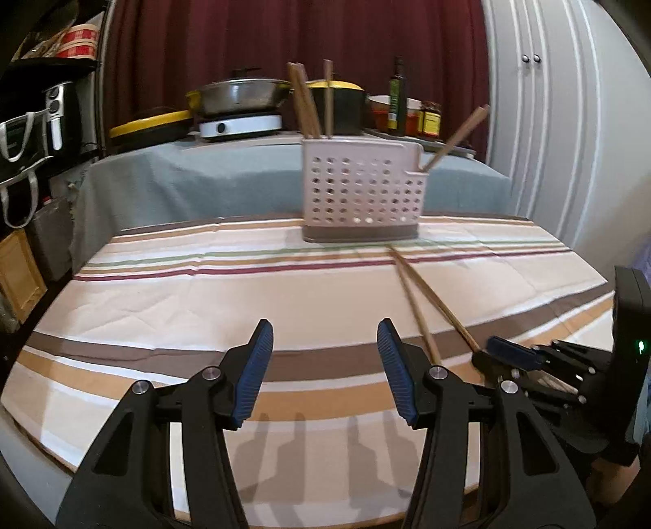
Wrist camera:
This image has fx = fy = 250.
Question: Check whether the distance from the camera to the surface at x=147, y=114 exceeds 120 cm.
Answer: no

Question: Check whether the distance from the camera to the surface at x=119, y=344 exceeds 7 cm.
Answer: yes

Question: Check whether the distance from the camera to the surface at x=443, y=392 exceeds 20 cm.
Answer: no

